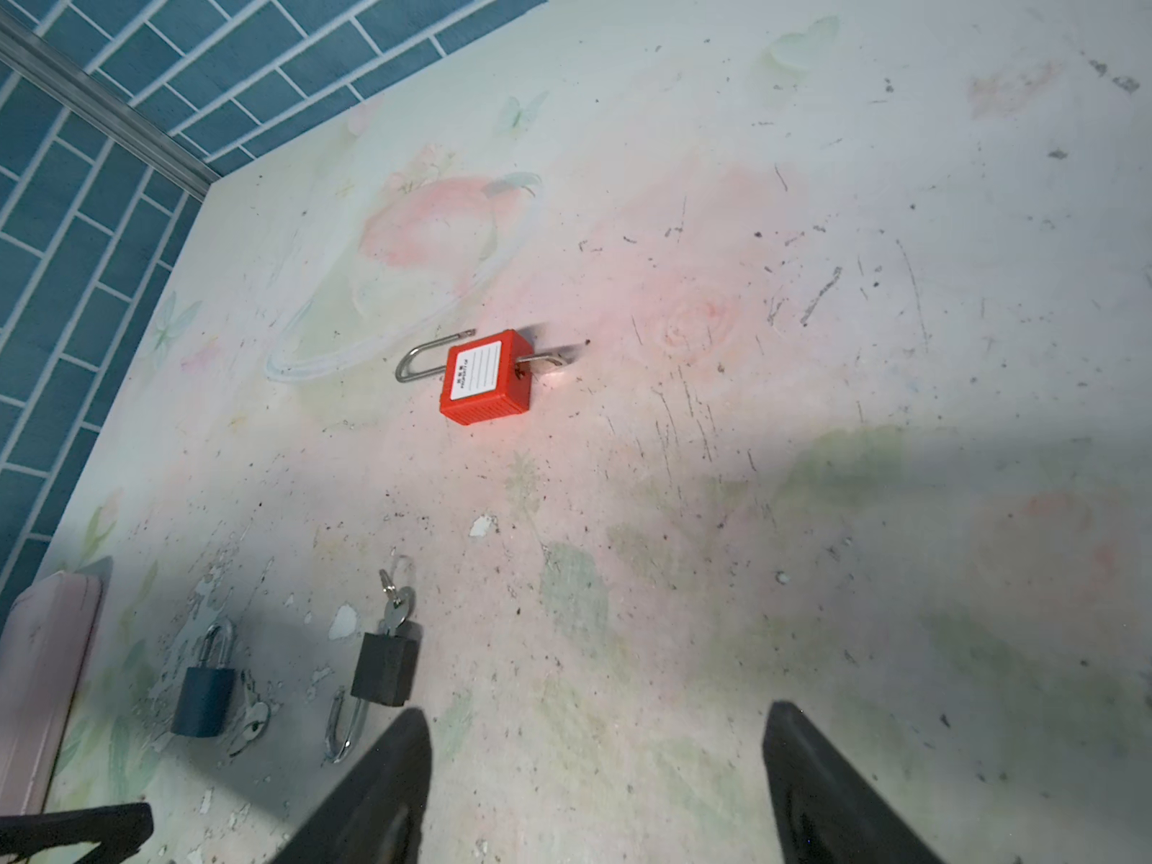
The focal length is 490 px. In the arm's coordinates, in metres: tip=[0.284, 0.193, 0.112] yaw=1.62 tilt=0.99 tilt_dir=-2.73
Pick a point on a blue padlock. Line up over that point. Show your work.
Blue padlock: at (206, 691)
Spot straight below the gripper: (718, 710)
Error right in the image ≈ -0.300 m
Error up in the image ≈ 0.008 m
Image right, in the arm's axes = (cos(yaw), sin(yaw)) = (cos(1.62), sin(1.62)) = (-0.049, 0.999)
Image up, in the arm's axes = (-sin(yaw), cos(yaw)) = (-0.999, -0.049)
Move = error right × image right + error up × image up = -0.300 × (-0.049, 0.999) + 0.008 × (-0.999, -0.049) = (0.007, -0.300) m
Target = tip + move = (0.284, 0.193) + (0.007, -0.300) = (0.291, -0.107) m
Distance to move = √(0.007² + (-0.300)²) = 0.300 m
Lined up before the move (within 0.02 m)? 0.300 ≥ 0.02, so no
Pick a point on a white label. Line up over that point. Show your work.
White label: at (479, 361)
Spot straight below the gripper: (718, 710)
Error right in the image ≈ -0.102 m
Error up in the image ≈ 0.156 m
Image right, in the arm's axes = (cos(yaw), sin(yaw)) = (cos(1.62), sin(1.62)) = (-0.049, 0.999)
Image up, in the arm's axes = (-sin(yaw), cos(yaw)) = (-0.999, -0.049)
Move = error right × image right + error up × image up = -0.102 × (-0.049, 0.999) + 0.156 × (-0.999, -0.049) = (-0.151, -0.110) m
Target = tip + move = (0.284, 0.193) + (-0.151, -0.110) = (0.133, 0.083) m
Distance to move = √((-0.151)² + (-0.110)²) = 0.187 m
Lined up before the move (within 0.02 m)? 0.187 ≥ 0.02, so no
